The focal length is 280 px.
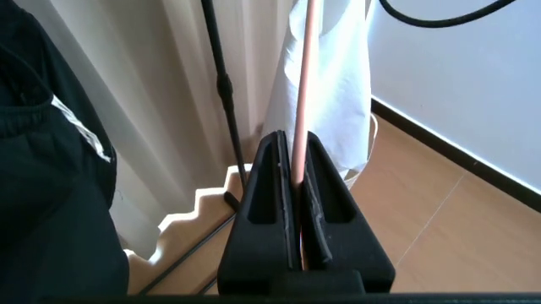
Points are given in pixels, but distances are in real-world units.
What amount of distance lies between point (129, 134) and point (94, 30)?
296mm

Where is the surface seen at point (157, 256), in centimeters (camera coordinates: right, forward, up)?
(-46.6, 116.9, -45.2)

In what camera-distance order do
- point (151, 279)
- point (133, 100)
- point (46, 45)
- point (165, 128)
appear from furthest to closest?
point (151, 279) → point (165, 128) → point (133, 100) → point (46, 45)

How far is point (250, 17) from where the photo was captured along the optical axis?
2.950ft

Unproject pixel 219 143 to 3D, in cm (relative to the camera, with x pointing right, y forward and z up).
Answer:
(-20.6, 119.0, 2.7)

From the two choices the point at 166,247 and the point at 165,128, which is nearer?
the point at 165,128

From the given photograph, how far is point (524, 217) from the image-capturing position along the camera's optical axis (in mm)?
1213

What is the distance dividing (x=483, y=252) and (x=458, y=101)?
2.123ft

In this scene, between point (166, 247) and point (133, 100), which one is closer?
point (133, 100)

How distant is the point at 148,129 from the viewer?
0.841 meters

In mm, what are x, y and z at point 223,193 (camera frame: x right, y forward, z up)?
(-212, 1342, -211)

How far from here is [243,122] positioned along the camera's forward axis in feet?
3.834

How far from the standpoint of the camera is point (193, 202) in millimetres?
1257

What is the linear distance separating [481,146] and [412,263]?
633 millimetres

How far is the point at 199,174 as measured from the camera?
3.963ft

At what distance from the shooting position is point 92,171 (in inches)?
19.11

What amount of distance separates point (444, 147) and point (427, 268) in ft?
2.058

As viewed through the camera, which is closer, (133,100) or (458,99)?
(133,100)

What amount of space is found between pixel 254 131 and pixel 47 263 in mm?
964

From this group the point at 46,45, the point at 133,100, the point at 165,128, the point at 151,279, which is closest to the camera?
the point at 46,45

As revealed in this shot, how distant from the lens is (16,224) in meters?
0.310

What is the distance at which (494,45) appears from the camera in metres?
1.020

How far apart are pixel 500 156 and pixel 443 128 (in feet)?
0.842
